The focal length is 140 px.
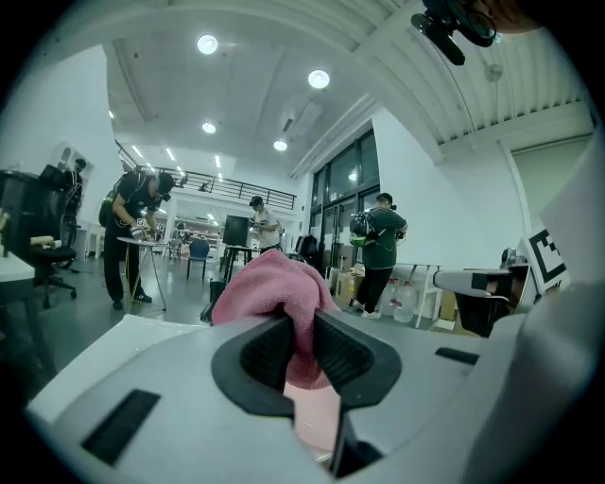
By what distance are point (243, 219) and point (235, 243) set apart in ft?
1.332

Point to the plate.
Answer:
(317,417)

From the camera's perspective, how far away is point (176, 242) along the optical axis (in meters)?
3.648

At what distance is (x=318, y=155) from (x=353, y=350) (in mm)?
6045

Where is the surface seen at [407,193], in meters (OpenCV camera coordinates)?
(1.978, -0.860, 2.215)

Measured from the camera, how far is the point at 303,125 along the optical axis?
13.189 feet

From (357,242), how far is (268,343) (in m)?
1.764

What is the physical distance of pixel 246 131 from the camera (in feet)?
13.767

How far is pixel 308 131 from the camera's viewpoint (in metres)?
4.298

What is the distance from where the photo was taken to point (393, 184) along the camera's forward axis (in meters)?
2.483

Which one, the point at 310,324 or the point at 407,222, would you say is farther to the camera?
the point at 407,222

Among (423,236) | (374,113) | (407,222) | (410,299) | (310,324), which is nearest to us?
(310,324)

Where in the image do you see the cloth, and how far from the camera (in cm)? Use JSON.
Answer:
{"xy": [275, 288], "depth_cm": 9.4}

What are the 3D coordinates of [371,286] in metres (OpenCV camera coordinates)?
(0.942, 0.617, 1.726)

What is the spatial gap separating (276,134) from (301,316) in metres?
5.853

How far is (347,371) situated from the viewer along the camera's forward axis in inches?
2.38

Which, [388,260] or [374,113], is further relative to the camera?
[374,113]

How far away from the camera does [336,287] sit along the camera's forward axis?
263.9 centimetres

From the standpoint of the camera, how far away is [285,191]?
6.174 meters
